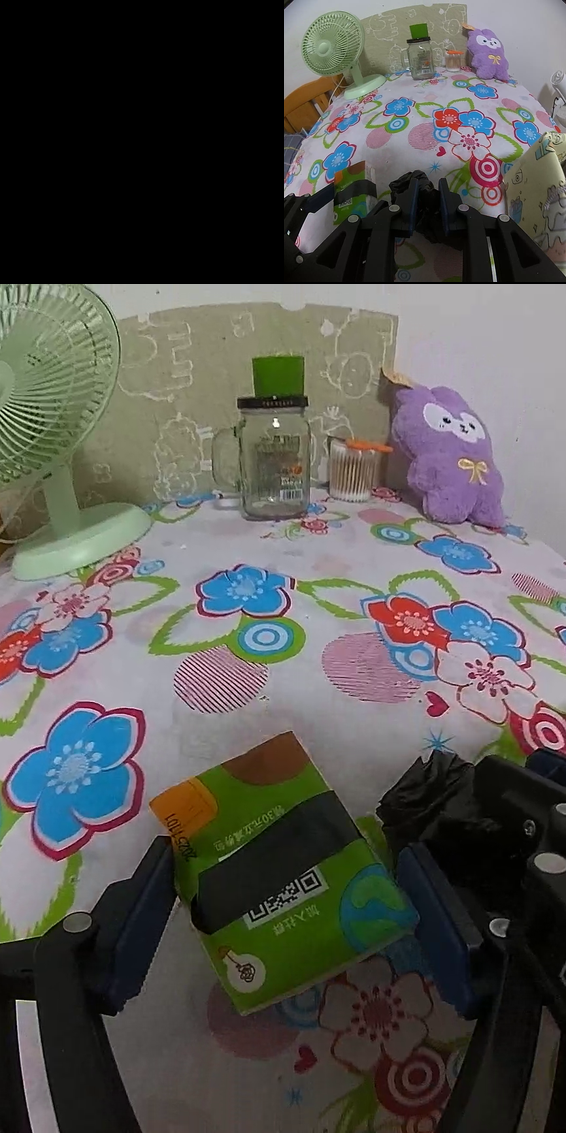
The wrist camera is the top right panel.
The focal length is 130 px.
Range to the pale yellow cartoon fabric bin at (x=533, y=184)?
The pale yellow cartoon fabric bin at (x=533, y=184) sits about 3.0in away.

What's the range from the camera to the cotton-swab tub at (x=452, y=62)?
15.8in from the camera.

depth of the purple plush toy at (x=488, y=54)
Approximately 12.8in.

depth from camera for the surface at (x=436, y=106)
Roughly 11.1in from the viewpoint.

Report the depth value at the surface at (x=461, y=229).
Roughly 2.4in from the viewpoint.

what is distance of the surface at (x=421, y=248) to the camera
Roughly 4.4in from the viewpoint.

